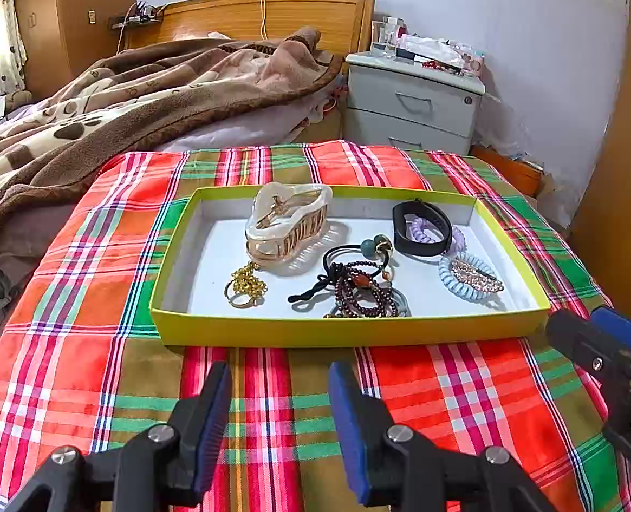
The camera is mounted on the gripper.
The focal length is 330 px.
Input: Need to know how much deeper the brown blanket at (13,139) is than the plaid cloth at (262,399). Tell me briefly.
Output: Roughly 433 mm.
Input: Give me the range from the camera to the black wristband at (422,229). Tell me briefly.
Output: Approximately 312 mm.
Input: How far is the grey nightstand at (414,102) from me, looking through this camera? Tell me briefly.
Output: Approximately 860 mm.
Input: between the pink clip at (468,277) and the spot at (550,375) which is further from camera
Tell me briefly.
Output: Looks like the pink clip at (468,277).
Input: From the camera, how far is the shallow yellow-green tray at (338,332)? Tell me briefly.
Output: Roughly 191 mm.
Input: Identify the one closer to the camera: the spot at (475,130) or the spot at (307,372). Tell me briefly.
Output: The spot at (307,372), I think.
